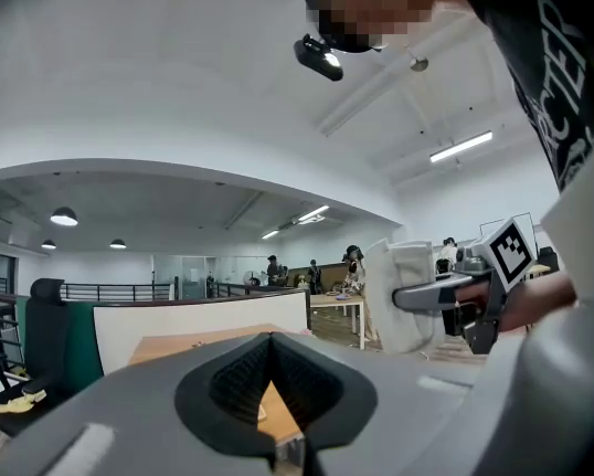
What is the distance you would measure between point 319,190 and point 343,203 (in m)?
0.53

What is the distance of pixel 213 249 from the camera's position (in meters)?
5.91

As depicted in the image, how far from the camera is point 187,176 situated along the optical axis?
136.2 cm

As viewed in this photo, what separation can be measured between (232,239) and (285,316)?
503.5 cm

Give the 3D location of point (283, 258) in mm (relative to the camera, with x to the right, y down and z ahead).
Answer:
(-486, 748, 5884)

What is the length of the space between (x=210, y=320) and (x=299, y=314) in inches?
33.92

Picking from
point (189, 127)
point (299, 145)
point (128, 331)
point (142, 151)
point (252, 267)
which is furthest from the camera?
point (252, 267)

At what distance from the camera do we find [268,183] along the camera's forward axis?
5.840 feet

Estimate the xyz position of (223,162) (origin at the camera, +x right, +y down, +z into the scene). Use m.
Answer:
(-0.695, -0.749, 1.467)

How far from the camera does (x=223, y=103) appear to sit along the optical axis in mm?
1638

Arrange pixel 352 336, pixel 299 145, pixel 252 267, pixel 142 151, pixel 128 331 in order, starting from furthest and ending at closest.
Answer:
pixel 252 267, pixel 352 336, pixel 299 145, pixel 142 151, pixel 128 331

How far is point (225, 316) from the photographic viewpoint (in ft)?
3.81

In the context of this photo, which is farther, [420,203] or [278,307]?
[420,203]

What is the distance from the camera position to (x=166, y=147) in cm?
114.7

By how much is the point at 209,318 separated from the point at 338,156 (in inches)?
119.51

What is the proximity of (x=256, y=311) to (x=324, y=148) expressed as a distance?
2587mm

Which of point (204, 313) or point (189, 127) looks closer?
point (204, 313)

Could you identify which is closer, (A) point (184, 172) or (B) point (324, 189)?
(A) point (184, 172)

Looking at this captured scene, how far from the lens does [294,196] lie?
212.6 centimetres

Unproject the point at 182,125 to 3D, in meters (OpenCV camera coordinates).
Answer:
(-1.098, -1.172, 1.284)

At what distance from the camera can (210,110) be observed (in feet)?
4.95

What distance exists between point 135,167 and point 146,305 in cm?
120.2

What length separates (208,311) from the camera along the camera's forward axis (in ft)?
3.56
